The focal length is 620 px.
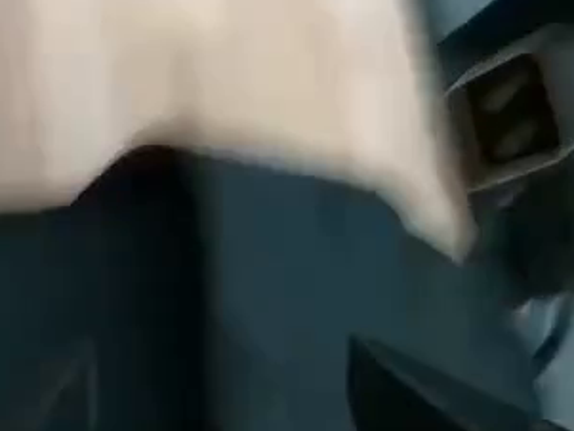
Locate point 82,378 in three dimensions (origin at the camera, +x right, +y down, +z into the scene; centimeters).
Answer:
(-2.9, 2.3, 8.4)

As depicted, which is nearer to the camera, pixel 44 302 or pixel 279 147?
pixel 44 302

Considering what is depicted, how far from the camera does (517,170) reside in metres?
0.250

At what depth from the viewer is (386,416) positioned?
0.308 ft

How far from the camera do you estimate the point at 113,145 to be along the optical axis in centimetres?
19.2

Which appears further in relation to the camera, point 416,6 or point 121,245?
point 416,6

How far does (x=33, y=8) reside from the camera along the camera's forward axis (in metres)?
0.189

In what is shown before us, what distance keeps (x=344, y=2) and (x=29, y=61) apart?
13.5 centimetres

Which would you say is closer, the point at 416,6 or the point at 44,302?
the point at 44,302

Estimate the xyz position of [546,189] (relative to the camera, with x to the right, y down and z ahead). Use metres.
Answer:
(0.093, -0.009, 0.249)

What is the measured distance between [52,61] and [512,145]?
16.9 centimetres

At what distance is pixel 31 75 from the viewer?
0.599 ft

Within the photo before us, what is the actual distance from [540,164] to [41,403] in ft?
0.699

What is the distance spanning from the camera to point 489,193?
0.261m

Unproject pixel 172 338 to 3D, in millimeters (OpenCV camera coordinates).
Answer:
(-29, 31, 154)

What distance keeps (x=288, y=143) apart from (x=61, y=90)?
0.083 meters

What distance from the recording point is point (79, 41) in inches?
7.66

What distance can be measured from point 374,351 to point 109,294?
0.258 feet

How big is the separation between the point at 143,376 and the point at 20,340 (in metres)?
0.032

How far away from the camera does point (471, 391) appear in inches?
3.44

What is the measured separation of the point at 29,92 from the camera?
181 mm
